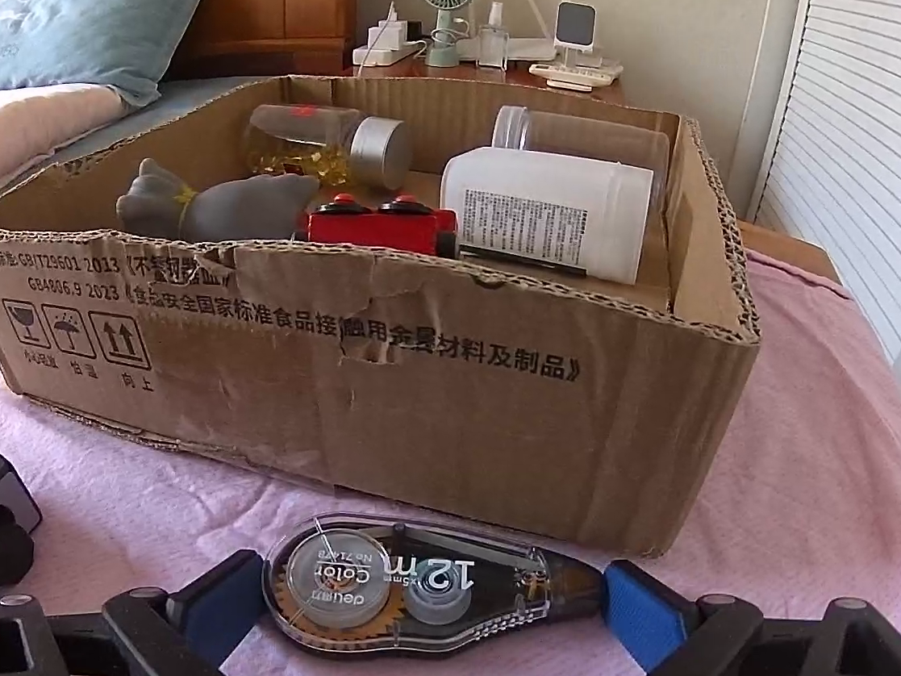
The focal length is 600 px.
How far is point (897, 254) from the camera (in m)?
0.535
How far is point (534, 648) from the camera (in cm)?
14.2
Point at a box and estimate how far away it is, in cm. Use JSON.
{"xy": [456, 388], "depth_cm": 13.4}
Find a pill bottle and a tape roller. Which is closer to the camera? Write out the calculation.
Pill bottle: at (327, 142), depth ≈ 29.4 cm
Tape roller: at (415, 586), depth ≈ 12.6 cm
Depths: 12.6 < 29.4
Closer to the camera: tape roller
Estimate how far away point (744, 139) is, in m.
1.036
